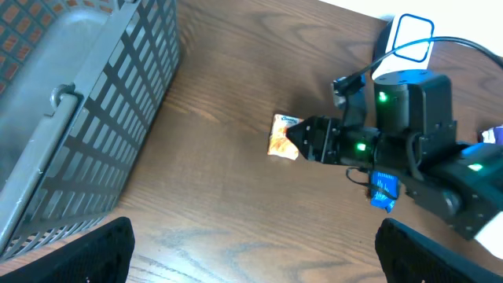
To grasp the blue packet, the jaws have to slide right.
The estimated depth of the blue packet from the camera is 17.7 inches.
